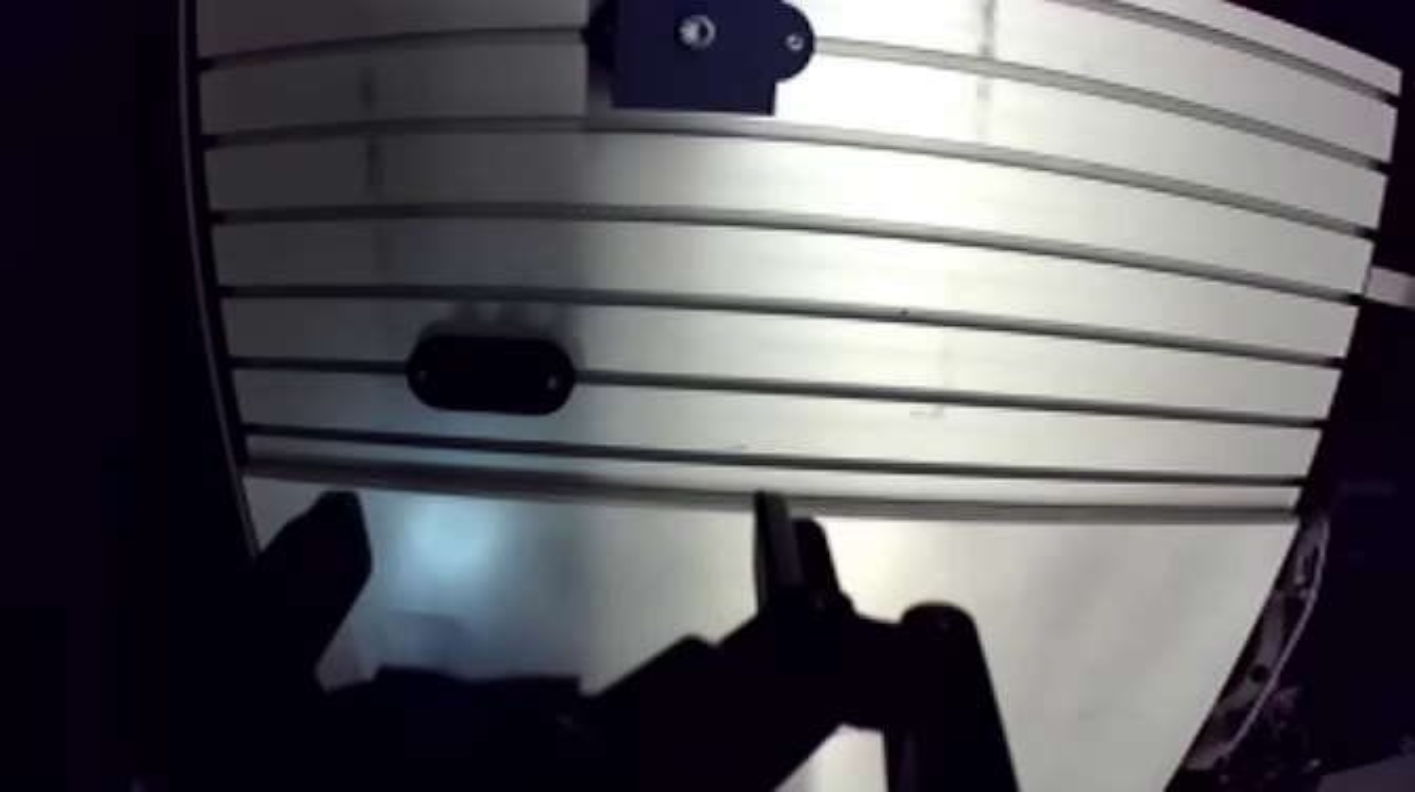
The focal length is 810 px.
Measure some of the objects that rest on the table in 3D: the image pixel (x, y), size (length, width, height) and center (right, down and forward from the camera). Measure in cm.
1. black oval plate: [443, 371], [10.4, 4.2, 1.5], [-13.1, -1.4, 47.0] cm

